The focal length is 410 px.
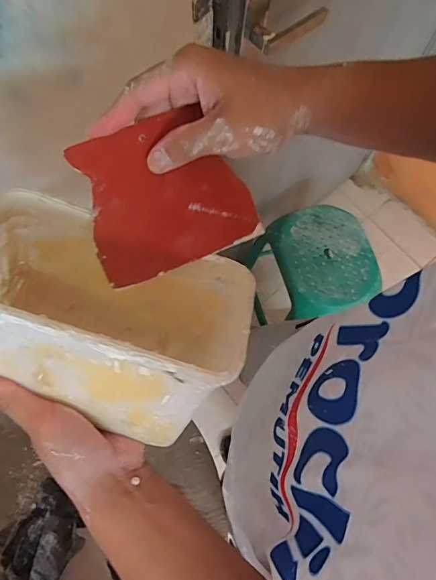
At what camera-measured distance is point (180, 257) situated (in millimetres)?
309

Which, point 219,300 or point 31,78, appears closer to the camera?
point 219,300

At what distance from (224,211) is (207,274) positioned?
5.2 cm

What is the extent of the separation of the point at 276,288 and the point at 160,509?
1.290m

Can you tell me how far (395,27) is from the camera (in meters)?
1.125

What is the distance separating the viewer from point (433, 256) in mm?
1645

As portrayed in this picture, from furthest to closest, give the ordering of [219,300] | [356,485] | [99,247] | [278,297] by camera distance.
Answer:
1. [278,297]
2. [219,300]
3. [99,247]
4. [356,485]

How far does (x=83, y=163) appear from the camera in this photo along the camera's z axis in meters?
0.286

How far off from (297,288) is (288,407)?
77.0cm

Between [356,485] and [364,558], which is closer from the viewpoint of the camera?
[364,558]

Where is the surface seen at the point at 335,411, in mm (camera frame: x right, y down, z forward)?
(82, 85, 284)

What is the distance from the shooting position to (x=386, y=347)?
0.271m

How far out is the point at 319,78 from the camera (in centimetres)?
27.6

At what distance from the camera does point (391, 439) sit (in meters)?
0.226

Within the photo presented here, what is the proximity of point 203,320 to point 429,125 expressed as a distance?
0.819 ft

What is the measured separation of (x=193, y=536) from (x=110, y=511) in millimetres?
69

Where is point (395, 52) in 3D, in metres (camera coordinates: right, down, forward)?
(0.533, -0.714, 1.226)

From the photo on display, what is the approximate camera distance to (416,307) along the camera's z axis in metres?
0.272

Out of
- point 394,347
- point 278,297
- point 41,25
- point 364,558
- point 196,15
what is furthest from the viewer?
point 278,297

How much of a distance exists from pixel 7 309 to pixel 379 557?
9.00 inches

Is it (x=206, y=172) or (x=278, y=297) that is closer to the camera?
(x=206, y=172)

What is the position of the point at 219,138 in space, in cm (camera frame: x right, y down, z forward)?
(0.1, -10.0, 26.9)

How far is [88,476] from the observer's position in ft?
0.988
